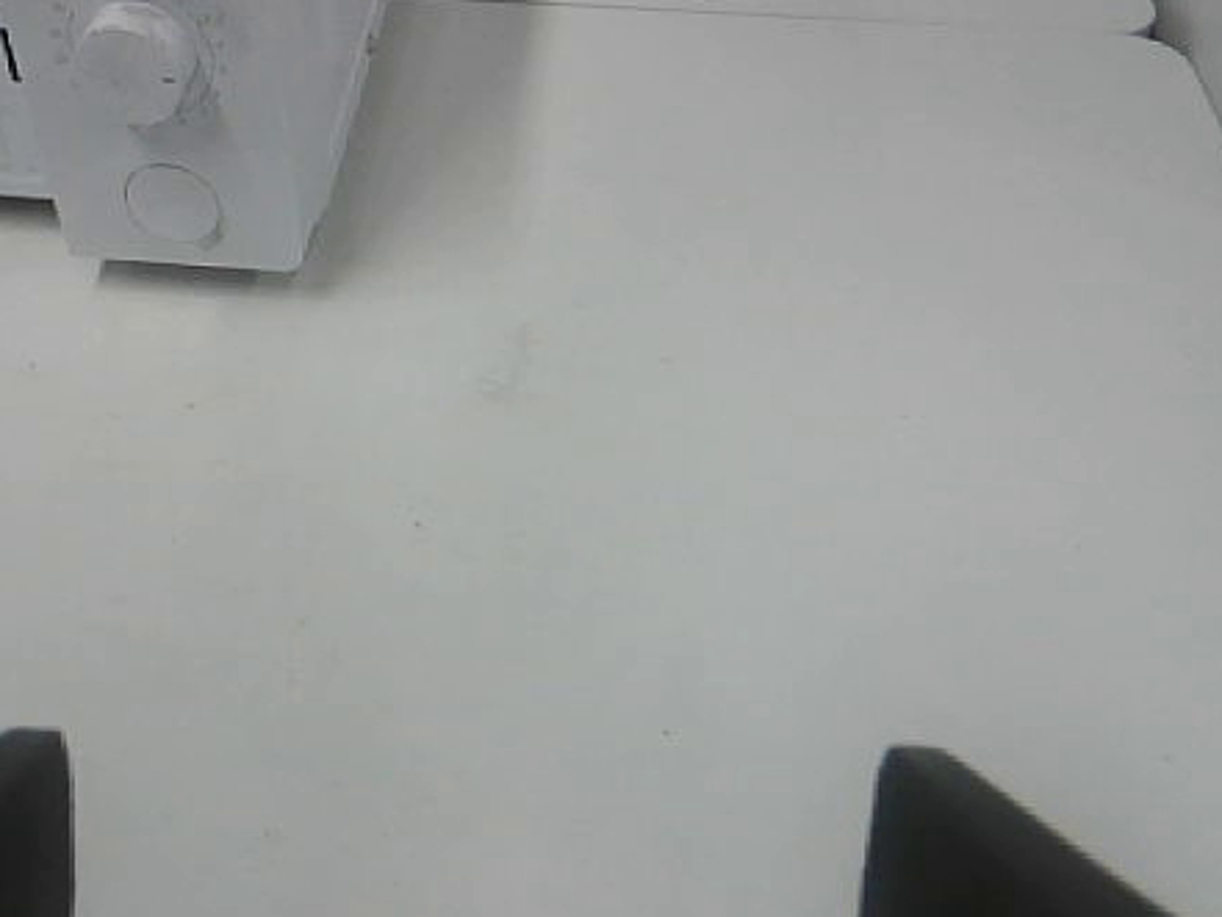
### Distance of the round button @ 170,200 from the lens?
51.1cm.

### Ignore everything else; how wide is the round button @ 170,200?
3.3cm.

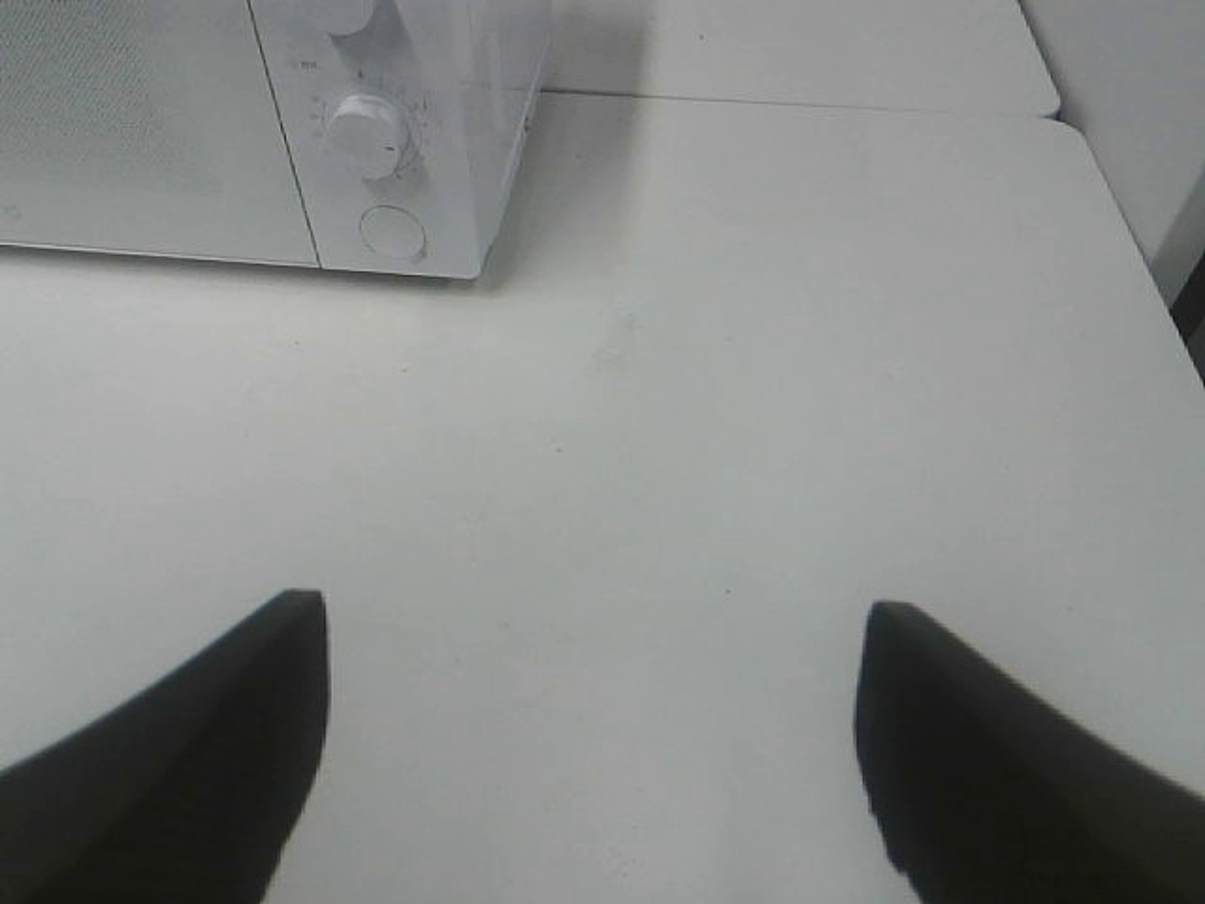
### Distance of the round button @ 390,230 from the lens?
51.1cm.

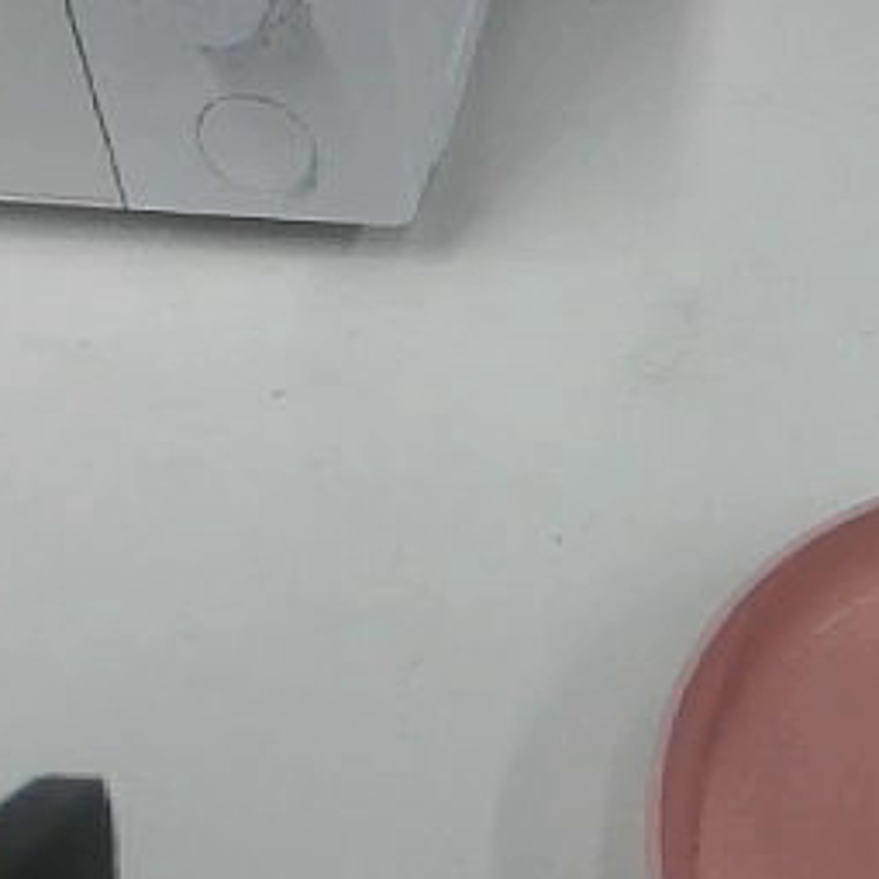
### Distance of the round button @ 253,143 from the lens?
51.4cm.

